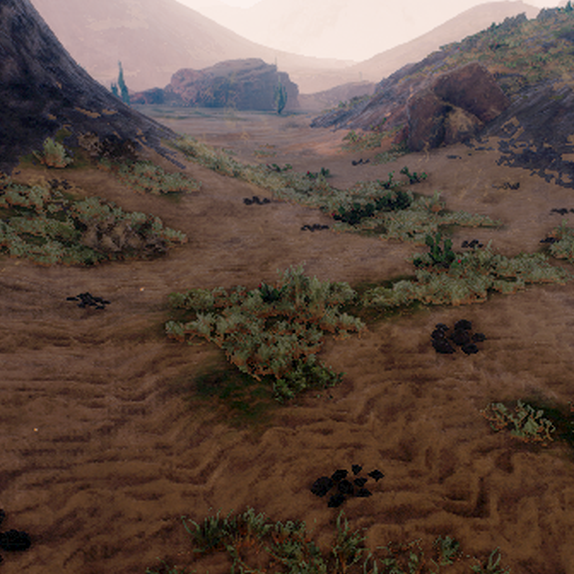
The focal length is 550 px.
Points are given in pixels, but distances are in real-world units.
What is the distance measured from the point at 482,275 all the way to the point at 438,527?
530cm

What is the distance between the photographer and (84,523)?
3517 millimetres

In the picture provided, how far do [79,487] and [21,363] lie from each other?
82.1 inches

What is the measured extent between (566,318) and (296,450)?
4.37 meters

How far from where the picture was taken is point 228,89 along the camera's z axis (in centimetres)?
6777

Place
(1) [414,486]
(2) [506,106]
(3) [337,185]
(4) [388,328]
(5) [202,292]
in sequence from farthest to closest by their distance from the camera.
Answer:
1. (2) [506,106]
2. (3) [337,185]
3. (5) [202,292]
4. (4) [388,328]
5. (1) [414,486]

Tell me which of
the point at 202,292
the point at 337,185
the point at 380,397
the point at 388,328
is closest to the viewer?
the point at 380,397

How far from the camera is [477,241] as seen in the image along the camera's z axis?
1028 cm

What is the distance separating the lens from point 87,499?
3.74 m

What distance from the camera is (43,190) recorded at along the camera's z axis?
35.3 feet

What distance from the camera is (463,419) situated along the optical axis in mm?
4442

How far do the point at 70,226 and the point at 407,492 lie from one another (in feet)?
26.2

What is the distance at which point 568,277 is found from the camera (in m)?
8.20

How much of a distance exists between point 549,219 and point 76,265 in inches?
372

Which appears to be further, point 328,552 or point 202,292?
point 202,292

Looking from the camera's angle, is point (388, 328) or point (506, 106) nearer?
point (388, 328)

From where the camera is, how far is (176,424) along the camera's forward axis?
4.61 meters

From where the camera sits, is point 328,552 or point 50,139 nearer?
point 328,552

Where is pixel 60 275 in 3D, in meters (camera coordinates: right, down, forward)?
(-2.96, -0.06, 8.18)

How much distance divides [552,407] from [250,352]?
300 cm

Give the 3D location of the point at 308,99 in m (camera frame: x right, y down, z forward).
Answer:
(3.64, -24.07, 78.45)

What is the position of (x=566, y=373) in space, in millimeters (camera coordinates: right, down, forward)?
(2868, 866, 5159)

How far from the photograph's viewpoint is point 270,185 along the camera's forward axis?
49.4 feet
